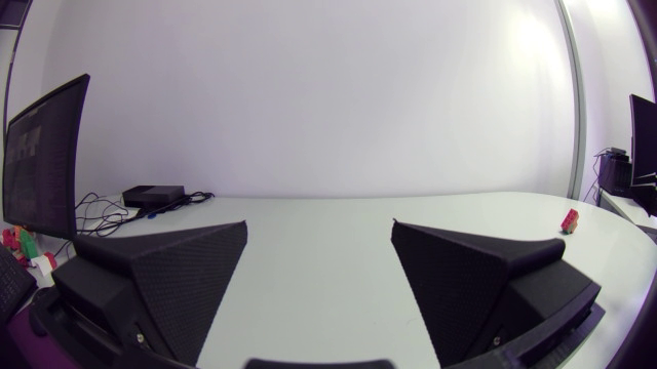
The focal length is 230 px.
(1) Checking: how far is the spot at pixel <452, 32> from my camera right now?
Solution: 26.3 in
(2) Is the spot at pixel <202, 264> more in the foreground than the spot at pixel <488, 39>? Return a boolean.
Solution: true
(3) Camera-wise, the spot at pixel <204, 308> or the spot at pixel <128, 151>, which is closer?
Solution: the spot at pixel <204, 308>
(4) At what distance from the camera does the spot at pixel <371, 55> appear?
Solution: 27.7 in
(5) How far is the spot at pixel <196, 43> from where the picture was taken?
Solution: 27.5 in
